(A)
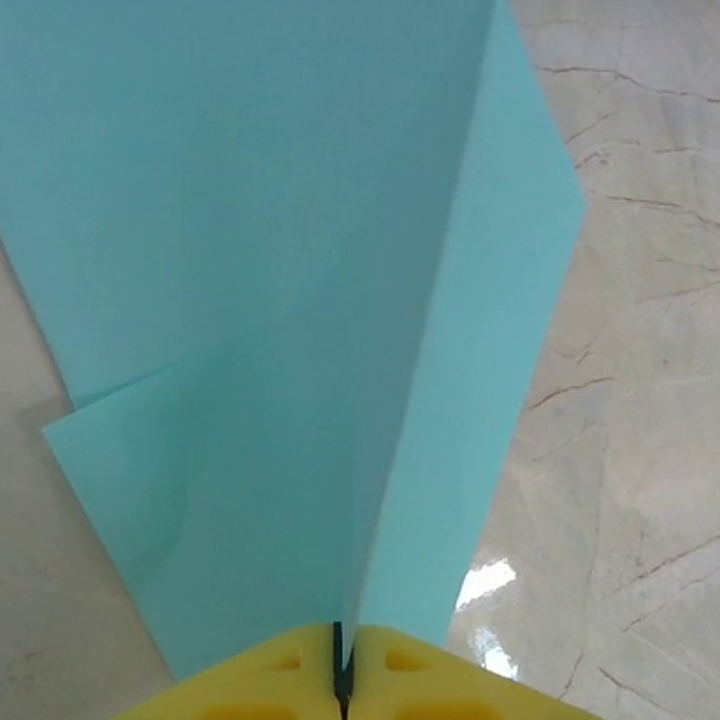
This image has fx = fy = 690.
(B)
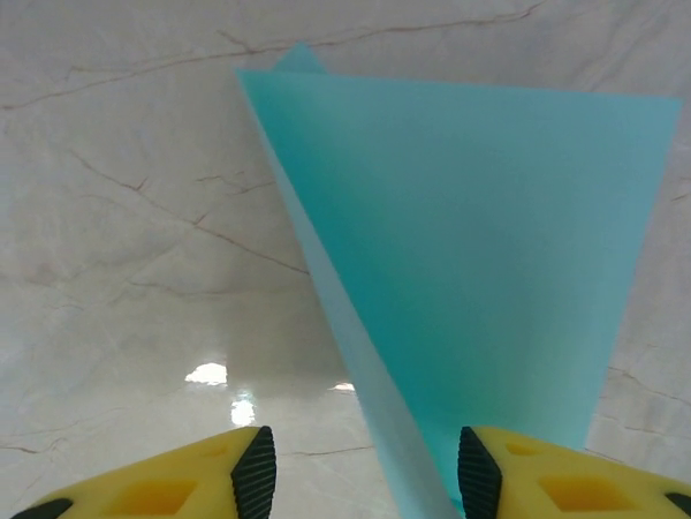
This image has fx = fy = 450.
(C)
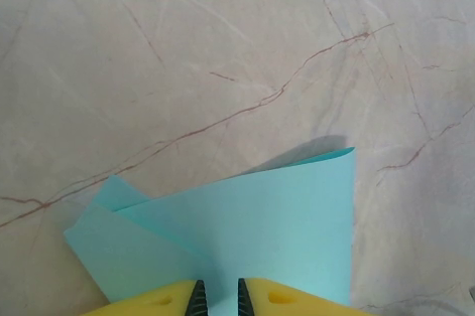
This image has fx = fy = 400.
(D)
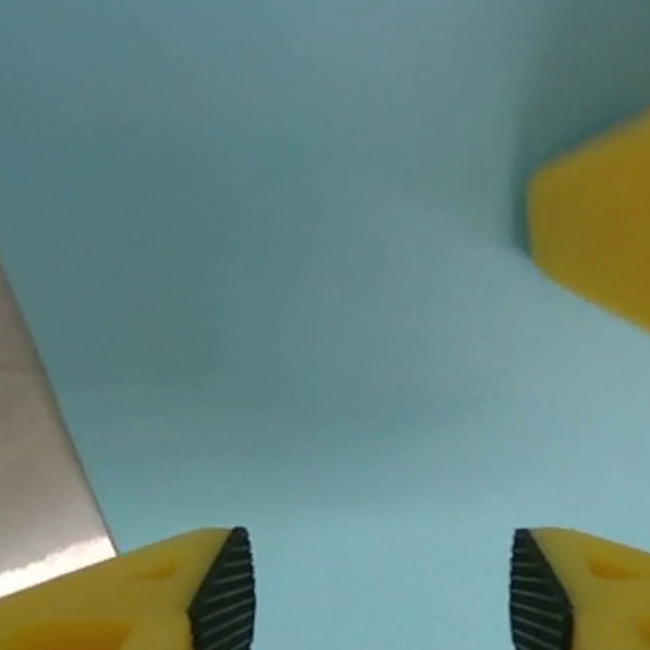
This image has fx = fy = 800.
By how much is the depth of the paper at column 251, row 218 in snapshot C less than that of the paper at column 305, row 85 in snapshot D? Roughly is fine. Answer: 3 cm.
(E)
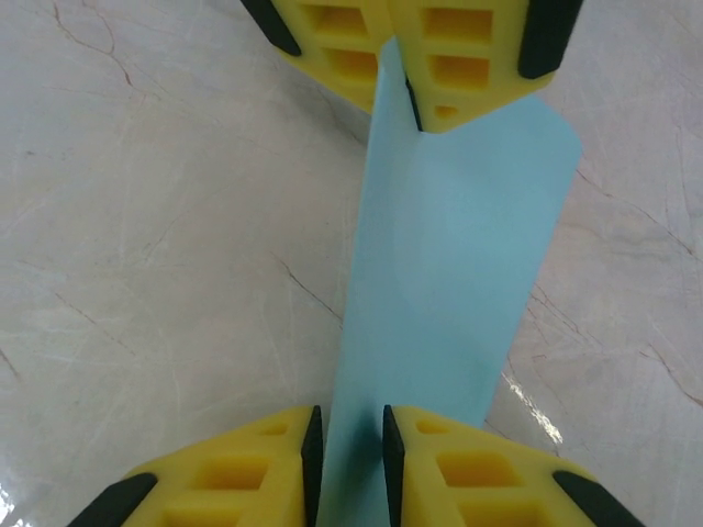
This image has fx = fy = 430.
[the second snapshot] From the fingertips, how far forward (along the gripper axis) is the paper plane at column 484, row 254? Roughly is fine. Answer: 3 cm.
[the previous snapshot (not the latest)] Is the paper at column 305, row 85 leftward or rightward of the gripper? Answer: Left.
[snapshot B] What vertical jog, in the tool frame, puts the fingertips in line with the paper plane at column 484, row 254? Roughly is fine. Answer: Up: 3 cm.
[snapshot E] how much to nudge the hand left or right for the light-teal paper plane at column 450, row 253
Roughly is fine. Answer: Right: 3 cm.
